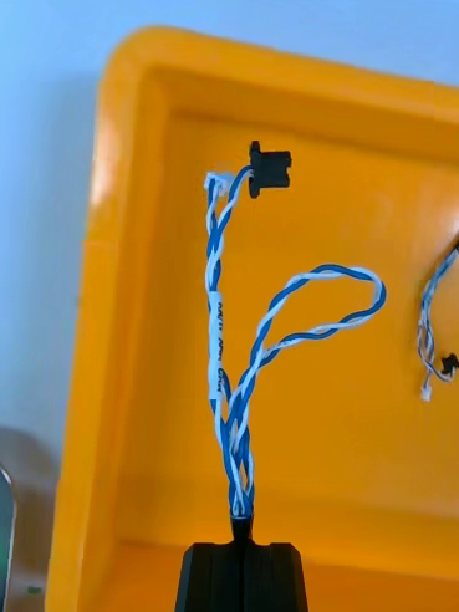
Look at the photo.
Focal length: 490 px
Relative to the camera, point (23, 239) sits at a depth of 0.28 metres.
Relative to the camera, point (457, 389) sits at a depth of 0.30 metres.
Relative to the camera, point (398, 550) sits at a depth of 0.32 metres.
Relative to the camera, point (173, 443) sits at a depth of 0.30 metres.
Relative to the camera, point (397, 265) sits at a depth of 0.28 metres.
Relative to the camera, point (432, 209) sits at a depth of 0.28 metres.
